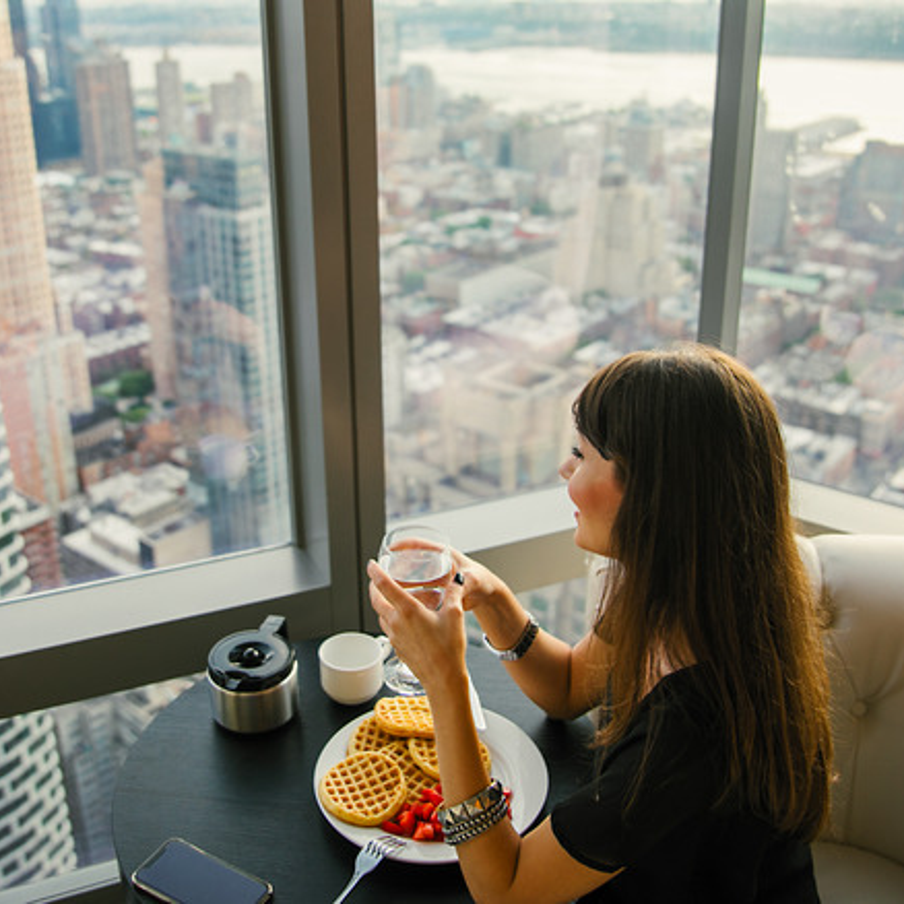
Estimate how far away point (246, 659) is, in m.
1.521
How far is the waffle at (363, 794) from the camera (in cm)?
133.6
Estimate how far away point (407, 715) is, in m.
1.454
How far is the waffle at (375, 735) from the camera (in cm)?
143.3
